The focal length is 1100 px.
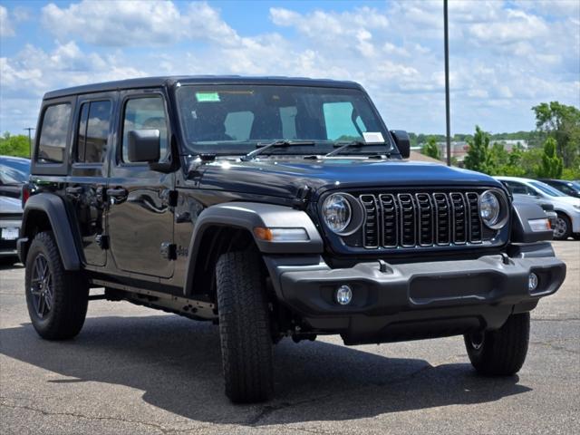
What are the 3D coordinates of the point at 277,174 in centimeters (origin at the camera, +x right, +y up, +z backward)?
(-7, 25, -645)

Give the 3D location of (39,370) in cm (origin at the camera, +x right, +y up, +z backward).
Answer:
(-178, -108, -780)

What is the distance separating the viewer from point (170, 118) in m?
7.52

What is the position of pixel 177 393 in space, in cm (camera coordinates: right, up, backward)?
(-71, -110, -688)

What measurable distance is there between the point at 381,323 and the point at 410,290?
26cm

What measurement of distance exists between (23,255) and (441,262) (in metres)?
4.65

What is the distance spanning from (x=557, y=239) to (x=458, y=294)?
59.1 feet

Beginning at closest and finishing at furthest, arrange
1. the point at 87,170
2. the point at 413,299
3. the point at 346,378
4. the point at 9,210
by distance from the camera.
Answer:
the point at 413,299 < the point at 346,378 < the point at 87,170 < the point at 9,210

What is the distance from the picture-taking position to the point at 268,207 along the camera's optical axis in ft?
20.2

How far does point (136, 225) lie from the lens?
774 cm

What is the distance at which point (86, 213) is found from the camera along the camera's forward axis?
8.55 metres

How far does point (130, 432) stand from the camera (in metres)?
5.86

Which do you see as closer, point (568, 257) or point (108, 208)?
point (108, 208)

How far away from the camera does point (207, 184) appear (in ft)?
22.6

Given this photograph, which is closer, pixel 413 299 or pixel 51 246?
pixel 413 299

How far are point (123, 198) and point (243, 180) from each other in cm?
164

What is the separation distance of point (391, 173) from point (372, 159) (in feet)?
3.77

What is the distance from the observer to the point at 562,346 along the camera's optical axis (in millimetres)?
8430

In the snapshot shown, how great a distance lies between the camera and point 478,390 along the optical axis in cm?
684

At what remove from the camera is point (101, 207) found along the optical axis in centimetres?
830

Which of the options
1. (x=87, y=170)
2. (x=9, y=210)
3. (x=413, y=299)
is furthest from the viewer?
(x=9, y=210)

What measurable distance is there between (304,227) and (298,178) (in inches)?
15.6

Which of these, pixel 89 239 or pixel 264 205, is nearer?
pixel 264 205
